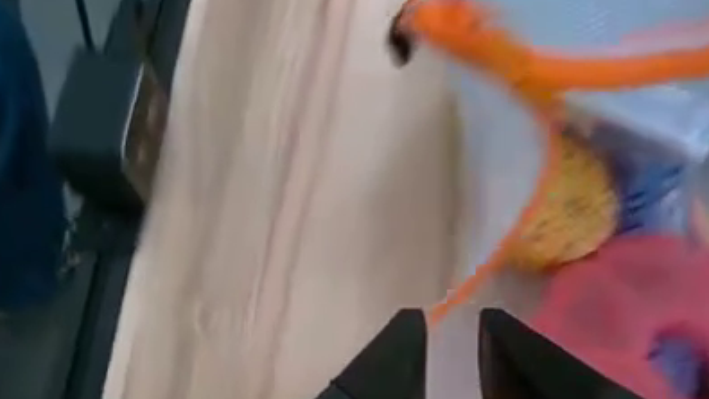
The distance separating the surface at (349,169) and the surface at (341,202) is roughly 1.7 cm.
The surface at (341,202) appears at a camera distance of 27.3 cm.
The surface at (695,378) sits 20.0 cm from the camera.
The camera sees the surface at (349,169) at a depth of 27.9 cm.
Relative to the camera, the surface at (56,9) sits at a depth of 121.9 cm.
As the crow flies, the surface at (133,295) to the surface at (88,257) is 2.4 cm.
The vector from the surface at (551,293) to the surface at (56,9) has a length of 126.6 cm.
